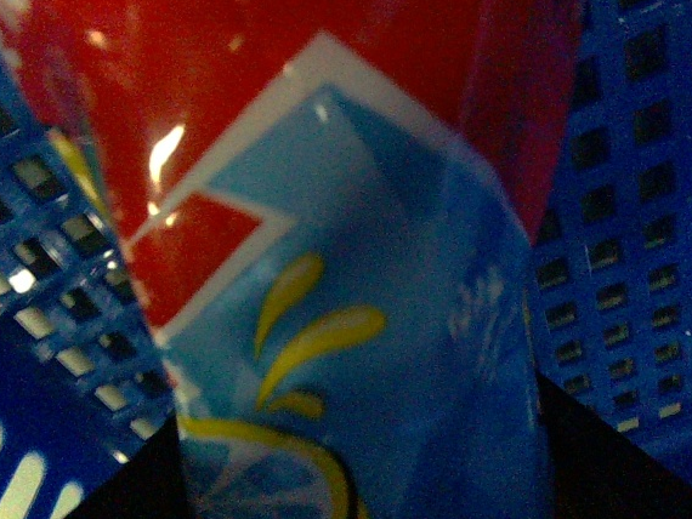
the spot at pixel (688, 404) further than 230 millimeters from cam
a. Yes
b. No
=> b
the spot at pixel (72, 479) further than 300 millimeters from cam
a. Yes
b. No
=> b
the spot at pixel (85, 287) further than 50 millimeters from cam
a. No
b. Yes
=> b
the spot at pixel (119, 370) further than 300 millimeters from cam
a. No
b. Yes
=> a
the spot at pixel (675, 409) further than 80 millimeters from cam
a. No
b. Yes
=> b
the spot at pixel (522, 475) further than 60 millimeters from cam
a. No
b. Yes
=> b
